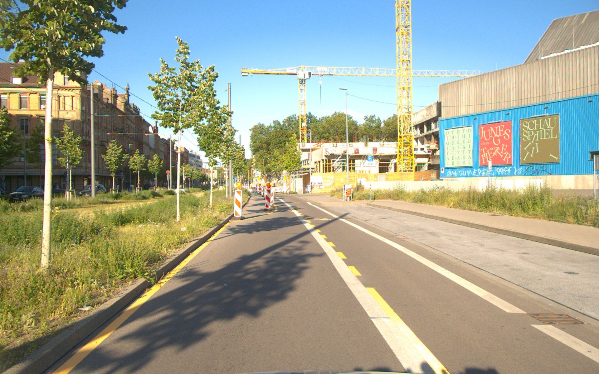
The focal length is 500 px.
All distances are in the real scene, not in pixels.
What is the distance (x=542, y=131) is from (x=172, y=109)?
135 ft

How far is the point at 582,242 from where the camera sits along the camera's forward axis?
11.2 m

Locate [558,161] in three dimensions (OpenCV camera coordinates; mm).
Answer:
(23721, -1980, 47016)

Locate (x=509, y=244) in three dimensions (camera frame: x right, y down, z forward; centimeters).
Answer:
(509, 142, 1247)

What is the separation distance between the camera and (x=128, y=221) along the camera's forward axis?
52.1ft

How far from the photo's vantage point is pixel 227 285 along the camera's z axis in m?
7.50

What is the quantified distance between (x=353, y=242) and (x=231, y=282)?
610 cm

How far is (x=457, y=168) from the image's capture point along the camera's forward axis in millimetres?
58244

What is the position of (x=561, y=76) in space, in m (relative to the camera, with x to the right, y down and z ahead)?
(34.65, -13.83, 67.81)

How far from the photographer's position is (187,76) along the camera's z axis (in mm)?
17741

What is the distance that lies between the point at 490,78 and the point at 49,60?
79548 millimetres

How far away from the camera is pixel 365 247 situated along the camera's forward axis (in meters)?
12.2

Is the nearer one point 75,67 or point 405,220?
point 75,67

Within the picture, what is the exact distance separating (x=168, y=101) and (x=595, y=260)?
13.7 meters

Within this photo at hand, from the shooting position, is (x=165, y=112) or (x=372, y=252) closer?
(x=372, y=252)

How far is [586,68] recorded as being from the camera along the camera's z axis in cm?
6478

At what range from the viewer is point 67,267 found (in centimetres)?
792

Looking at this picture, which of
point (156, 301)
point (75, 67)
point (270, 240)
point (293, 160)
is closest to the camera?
point (156, 301)

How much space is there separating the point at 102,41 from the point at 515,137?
1980 inches

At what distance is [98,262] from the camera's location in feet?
25.3

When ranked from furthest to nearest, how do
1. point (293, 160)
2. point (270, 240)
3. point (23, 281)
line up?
point (293, 160), point (270, 240), point (23, 281)

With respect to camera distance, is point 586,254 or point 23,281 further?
point 586,254

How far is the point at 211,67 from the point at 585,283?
44.4ft
